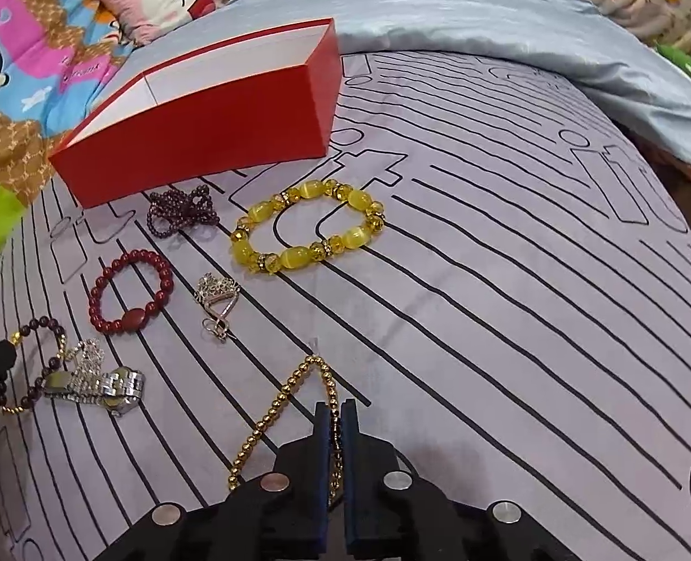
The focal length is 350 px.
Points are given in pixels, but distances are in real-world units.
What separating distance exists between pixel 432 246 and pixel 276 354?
0.087 m

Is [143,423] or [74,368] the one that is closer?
[143,423]

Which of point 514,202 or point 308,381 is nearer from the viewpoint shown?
point 308,381

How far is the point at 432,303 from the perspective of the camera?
146 millimetres

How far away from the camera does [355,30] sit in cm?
34.1

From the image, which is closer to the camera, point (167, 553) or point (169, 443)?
point (167, 553)

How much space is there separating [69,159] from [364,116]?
238 mm

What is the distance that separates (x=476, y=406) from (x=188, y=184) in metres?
0.230

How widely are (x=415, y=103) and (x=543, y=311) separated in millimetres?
202

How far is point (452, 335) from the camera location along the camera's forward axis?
0.447ft

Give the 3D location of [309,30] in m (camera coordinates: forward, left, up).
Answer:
(0.288, 0.034, 0.256)

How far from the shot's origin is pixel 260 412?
0.419 feet

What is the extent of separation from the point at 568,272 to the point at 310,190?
0.144 meters

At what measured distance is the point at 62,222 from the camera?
24.9 cm

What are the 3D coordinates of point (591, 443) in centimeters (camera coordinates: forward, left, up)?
(9.9, -9.6, -5.8)

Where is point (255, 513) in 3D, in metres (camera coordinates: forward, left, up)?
(0.060, 0.019, -0.048)

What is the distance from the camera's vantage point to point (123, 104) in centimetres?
28.7

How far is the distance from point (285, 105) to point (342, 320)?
5.27 inches

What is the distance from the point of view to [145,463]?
0.118 meters

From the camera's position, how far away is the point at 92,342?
0.530 feet

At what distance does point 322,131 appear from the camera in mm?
210

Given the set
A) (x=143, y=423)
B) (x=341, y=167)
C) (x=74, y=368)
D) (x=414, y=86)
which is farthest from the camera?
(x=414, y=86)

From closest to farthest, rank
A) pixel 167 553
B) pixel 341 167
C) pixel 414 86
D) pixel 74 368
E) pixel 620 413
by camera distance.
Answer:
pixel 167 553
pixel 620 413
pixel 74 368
pixel 341 167
pixel 414 86
